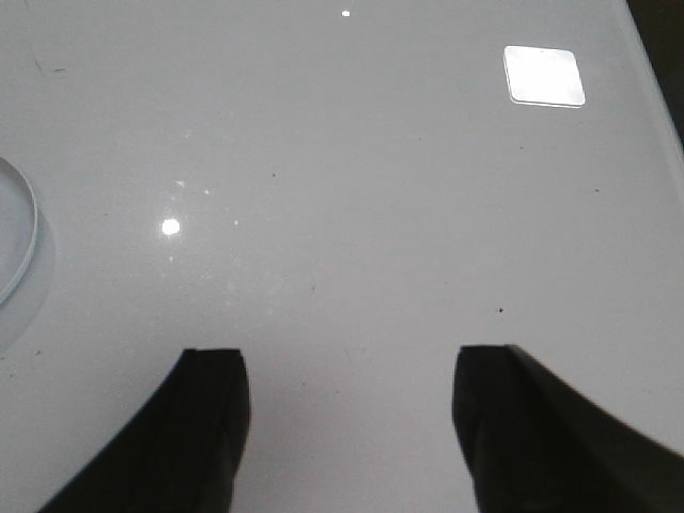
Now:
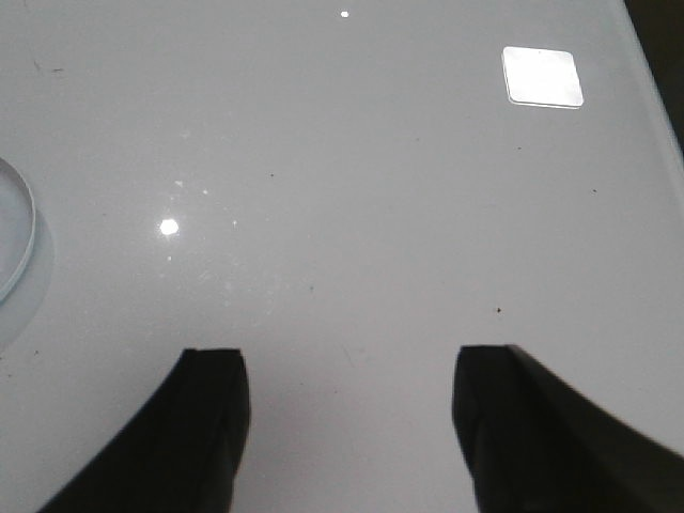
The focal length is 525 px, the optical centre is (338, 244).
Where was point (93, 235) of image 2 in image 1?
[95, 235]
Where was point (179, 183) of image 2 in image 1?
[180, 183]
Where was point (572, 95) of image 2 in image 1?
[573, 94]
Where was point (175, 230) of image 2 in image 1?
[177, 230]
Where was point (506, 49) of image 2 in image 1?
[507, 48]
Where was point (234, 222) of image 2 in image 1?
[235, 222]
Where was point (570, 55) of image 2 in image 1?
[571, 54]
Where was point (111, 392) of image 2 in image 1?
[113, 392]
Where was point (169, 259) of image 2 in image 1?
[171, 259]
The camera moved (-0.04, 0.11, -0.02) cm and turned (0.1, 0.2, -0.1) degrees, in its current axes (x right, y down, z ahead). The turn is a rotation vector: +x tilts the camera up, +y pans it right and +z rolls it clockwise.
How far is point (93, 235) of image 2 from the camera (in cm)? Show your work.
Same point in image 1: (95, 235)
Lens distortion: small
Corrected for the turn = (95, 235) rotated by (-0.1, -0.2, 0.1) degrees = (93, 235)
Parallax in x = 93 - 93 = 0 px, too small to triangulate
Depth ≈ 42.2 cm
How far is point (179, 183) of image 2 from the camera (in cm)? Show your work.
Same point in image 1: (180, 183)
Lens distortion: small
Corrected for the turn = (180, 183) rotated by (-0.1, -0.2, 0.1) degrees = (178, 184)
Parallax in x = 178 - 179 = -1 px, too small to triangulate
Depth ≈ 45.3 cm
